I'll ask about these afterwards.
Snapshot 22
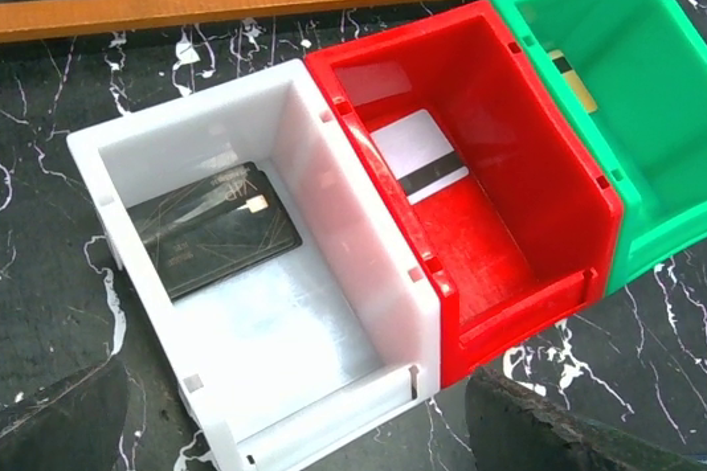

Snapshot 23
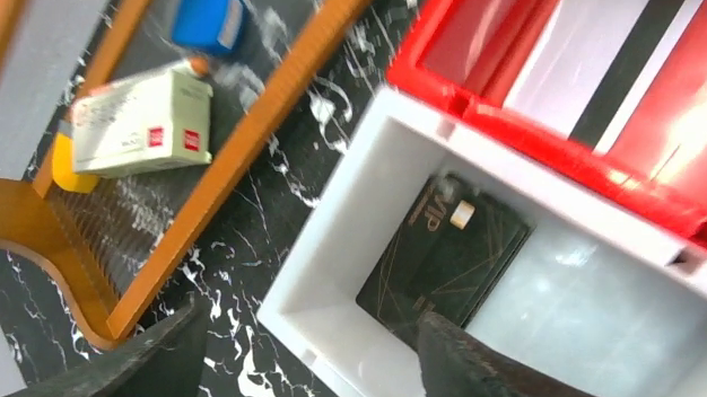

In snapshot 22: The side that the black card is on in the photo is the left.
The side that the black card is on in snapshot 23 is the right.
